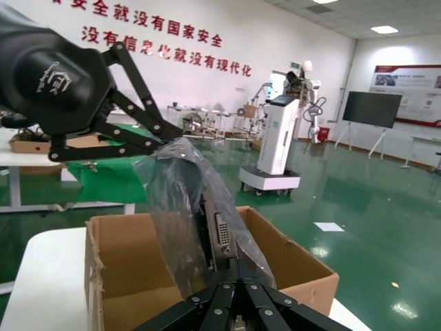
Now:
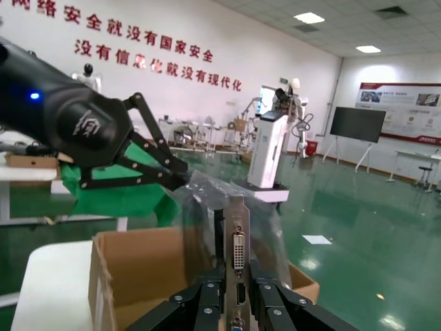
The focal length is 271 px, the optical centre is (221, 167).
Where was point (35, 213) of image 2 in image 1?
[45, 200]
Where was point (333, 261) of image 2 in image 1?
[345, 248]
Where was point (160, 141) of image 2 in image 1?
[148, 103]
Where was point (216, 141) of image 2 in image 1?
[226, 127]
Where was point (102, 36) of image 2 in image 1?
[109, 22]
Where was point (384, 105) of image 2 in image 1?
[400, 89]
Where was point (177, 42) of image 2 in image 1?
[185, 27]
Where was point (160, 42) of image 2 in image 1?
[168, 27]
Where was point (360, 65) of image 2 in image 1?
[375, 47]
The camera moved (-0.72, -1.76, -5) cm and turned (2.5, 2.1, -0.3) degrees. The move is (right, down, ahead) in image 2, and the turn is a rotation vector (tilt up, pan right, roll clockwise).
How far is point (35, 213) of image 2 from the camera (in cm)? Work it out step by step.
Match in image 1: (45, 200)
Lens distortion: small
With the camera's turn undone = (45, 200) rotated by (-2.5, -2.1, 0.3) degrees = (29, 212)
Parallax in x = 29 - 35 = -6 px, too small to triangulate
Depth by eye ≈ 236.3 cm
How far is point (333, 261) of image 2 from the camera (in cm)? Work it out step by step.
Match in image 1: (345, 248)
Lens distortion: small
With the camera's turn undone = (345, 248) rotated by (-2.5, -2.1, 0.3) degrees = (334, 260)
Parallax in x = 334 - 333 = 1 px, too small to triangulate
Depth by eye ≈ 237.2 cm
